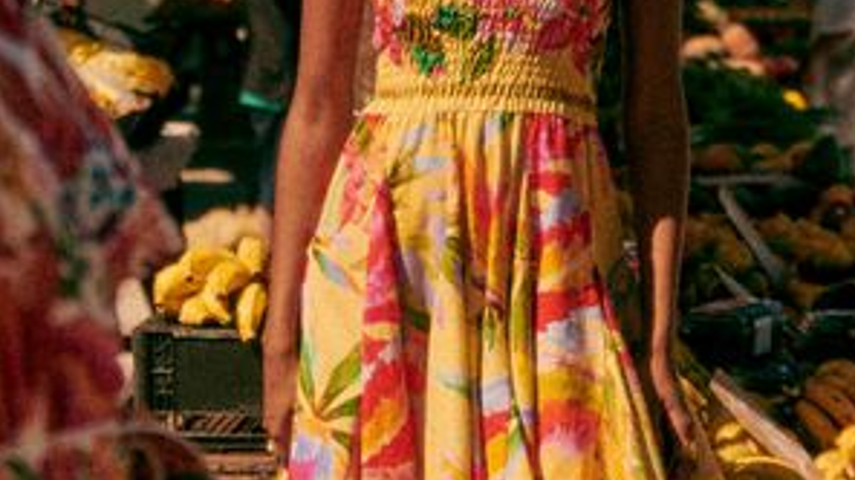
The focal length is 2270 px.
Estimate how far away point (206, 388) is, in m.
4.477
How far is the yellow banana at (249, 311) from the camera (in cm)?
471.5
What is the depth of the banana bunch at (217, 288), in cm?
486.7
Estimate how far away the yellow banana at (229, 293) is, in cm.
484.4
